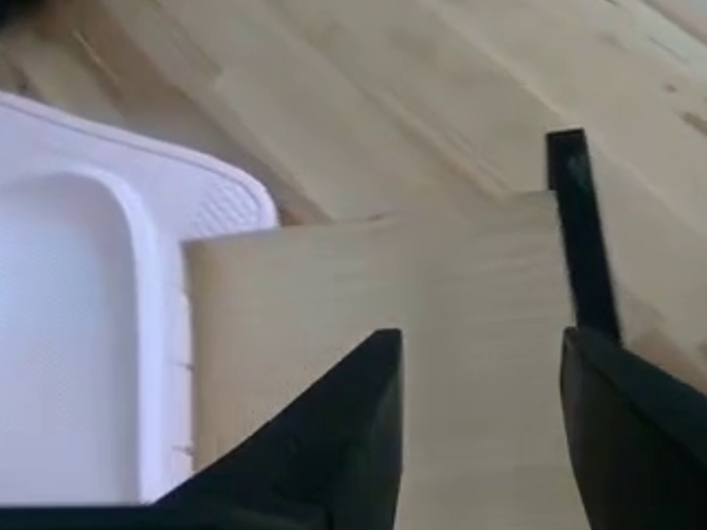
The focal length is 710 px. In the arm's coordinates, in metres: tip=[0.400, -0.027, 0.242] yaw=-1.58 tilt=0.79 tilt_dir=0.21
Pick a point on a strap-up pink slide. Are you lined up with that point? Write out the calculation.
Strap-up pink slide: at (62, 202)
Going straight down, the gripper lands at: (538, 441)
Offset right in the image: about -0.141 m
Offset up in the image: about 0.072 m
Image right, in the arm's axes = (cos(yaw), sin(yaw)) = (cos(-1.58), sin(-1.58)) = (-0.009, -1.000)
Image up, in the arm's axes = (-sin(yaw), cos(yaw)) = (1.000, -0.009)
Move = offset right * image right + offset up * image up = -0.141 * (-0.009, -1.000) + 0.072 * (1.000, -0.009) = (0.073, 0.140) m
New position = tip + move = (0.400, -0.027) + (0.073, 0.140) = (0.473, 0.113) m
Length of the move = sqrt(0.073^2 + 0.140^2) = 0.158 m
Lined up (within 0.02 m)? 0.158 >= 0.02, so no
